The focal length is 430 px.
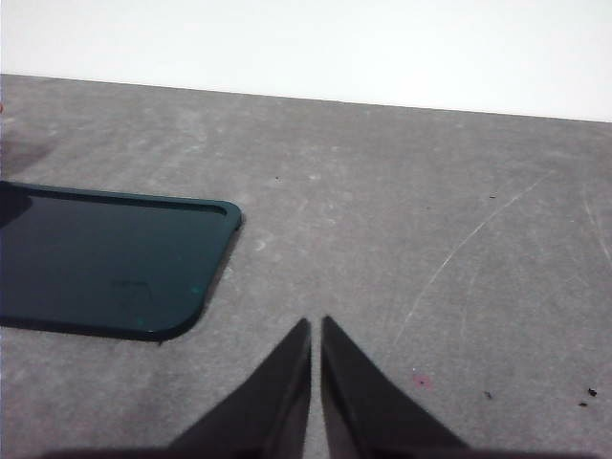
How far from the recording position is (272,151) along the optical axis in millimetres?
514

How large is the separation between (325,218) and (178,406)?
0.695ft

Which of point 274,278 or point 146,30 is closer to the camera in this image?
point 274,278

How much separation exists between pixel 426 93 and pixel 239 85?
0.963 ft

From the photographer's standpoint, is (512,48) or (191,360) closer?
(191,360)

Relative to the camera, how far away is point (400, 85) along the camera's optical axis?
661 millimetres

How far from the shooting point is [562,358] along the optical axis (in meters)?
0.270

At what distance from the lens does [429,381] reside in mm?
251

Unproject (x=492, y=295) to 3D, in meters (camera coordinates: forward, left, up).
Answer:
(0.316, -0.131, -0.049)

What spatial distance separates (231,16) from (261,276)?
47.4 centimetres

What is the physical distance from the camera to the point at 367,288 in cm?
31.7

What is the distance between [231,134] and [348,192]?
201 millimetres

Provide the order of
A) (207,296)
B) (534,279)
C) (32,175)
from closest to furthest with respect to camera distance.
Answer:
(207,296) < (534,279) < (32,175)

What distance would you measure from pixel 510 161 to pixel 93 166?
47.6 cm

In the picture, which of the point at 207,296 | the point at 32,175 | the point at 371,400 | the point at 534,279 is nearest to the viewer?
the point at 371,400

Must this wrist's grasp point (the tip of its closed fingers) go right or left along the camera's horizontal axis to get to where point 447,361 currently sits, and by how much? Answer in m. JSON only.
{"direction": "right", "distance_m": 0.080}

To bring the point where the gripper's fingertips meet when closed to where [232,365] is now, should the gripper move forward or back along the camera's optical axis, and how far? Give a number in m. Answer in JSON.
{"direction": "forward", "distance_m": 0.130}

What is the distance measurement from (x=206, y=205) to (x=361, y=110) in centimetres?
35.5

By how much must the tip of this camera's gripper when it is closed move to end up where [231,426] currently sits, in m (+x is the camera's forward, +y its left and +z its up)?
(-0.051, 0.015, -0.003)

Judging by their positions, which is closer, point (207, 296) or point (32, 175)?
point (207, 296)

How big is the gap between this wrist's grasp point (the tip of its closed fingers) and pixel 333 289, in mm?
192

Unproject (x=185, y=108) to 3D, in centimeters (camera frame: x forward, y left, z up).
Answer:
(62.9, 18.7, 17.4)

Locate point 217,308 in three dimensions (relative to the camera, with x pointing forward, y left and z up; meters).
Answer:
(0.293, 0.065, -0.054)

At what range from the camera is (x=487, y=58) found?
0.627 metres

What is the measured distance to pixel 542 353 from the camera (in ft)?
0.893

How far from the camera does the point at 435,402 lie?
0.239 m

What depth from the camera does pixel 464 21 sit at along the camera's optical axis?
23.80 inches
